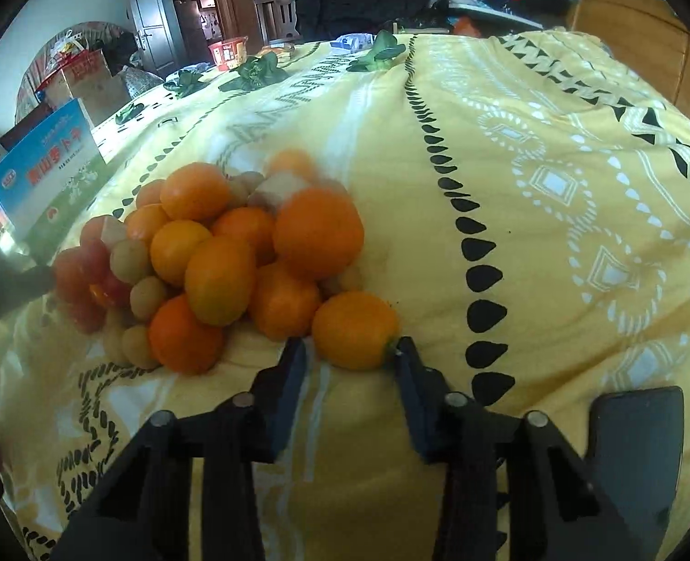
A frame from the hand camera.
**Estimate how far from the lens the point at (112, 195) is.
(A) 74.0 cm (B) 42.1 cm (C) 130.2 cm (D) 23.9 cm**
(D) 23.9 cm

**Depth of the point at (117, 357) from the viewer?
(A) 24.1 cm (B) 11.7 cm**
(B) 11.7 cm

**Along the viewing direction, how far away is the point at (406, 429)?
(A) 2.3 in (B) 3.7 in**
(B) 3.7 in

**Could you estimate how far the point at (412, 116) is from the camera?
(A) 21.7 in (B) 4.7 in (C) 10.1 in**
(C) 10.1 in

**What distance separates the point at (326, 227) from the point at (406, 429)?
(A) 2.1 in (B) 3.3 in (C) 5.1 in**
(B) 3.3 in

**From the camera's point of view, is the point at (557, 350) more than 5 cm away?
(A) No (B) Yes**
(B) Yes

